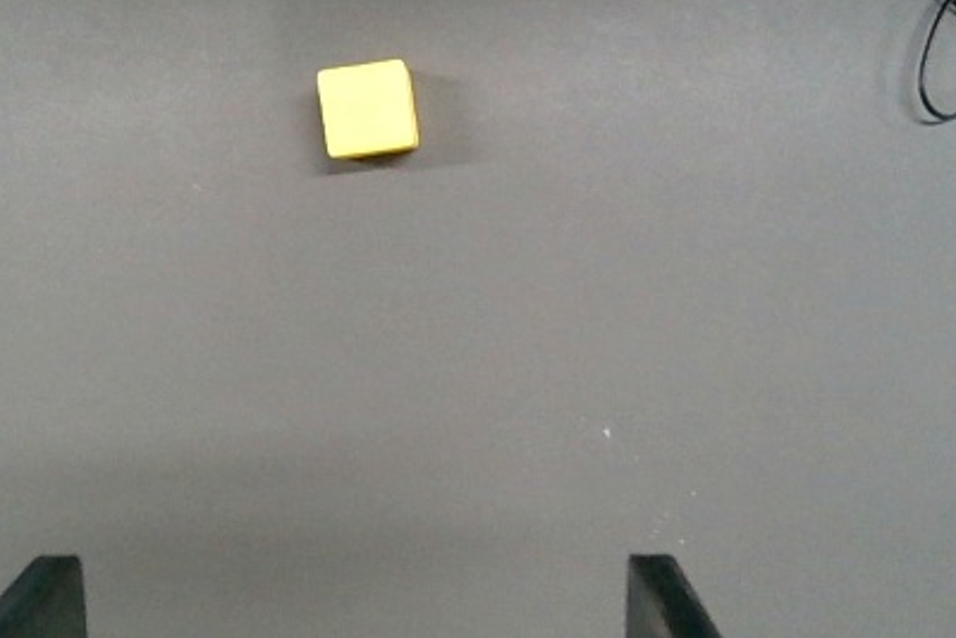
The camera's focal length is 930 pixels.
How much is the width of the block? Tell me briefly. The block: about 6 centimeters.
How far is the block from me, looking through this camera? Tell me briefly. Somewhere near 52 centimeters.
